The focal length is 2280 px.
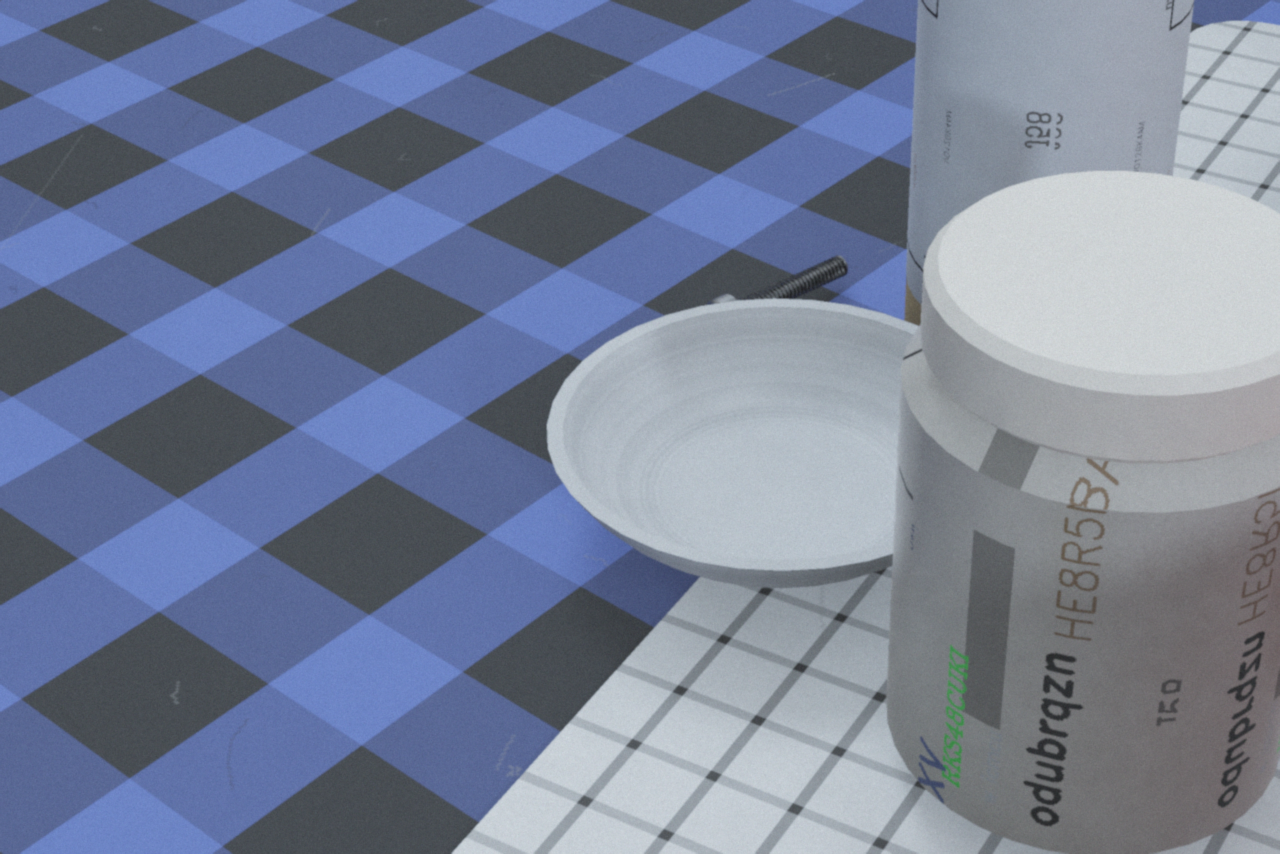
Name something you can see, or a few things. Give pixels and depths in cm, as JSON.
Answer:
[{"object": "jar", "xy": [1092, 514], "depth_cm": 31.9}]

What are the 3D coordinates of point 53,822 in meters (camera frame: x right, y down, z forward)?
(-0.097, 0.066, 0.379)

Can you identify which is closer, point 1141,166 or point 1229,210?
point 1229,210

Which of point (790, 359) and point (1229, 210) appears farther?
point (790, 359)

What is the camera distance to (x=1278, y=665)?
0.347 m

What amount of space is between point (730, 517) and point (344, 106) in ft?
0.666

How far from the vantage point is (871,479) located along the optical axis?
44.1 centimetres

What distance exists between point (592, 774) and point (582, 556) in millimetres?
59

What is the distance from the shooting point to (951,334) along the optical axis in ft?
1.063

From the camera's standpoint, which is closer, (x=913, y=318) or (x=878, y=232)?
(x=913, y=318)

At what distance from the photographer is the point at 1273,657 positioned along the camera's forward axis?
34.4 centimetres

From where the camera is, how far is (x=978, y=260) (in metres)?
0.334

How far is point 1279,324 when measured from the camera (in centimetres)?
31.8

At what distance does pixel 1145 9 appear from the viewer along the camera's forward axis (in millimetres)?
418

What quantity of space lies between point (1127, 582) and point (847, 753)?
0.254 ft

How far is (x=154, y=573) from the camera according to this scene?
43.2 cm

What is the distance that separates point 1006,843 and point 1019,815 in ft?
0.043

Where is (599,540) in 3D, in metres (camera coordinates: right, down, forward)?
(-0.008, 0.022, 0.436)
